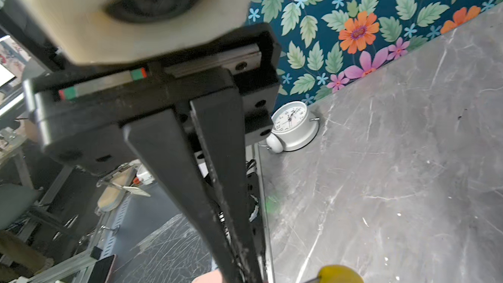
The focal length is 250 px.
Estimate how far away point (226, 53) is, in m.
0.11
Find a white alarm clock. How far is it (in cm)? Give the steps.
Location: (295, 127)
Edge pixels: (269, 147), (309, 111)
Apparent size = sqrt((309 - 269)^2 + (147 - 111)^2) = 54 px
Real size ≈ 12.1 cm
Depth = focal length * real size / apparent size = 250 * 12.1 / 54 = 56.0 cm
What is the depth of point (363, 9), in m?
0.63
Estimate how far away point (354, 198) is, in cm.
44.6
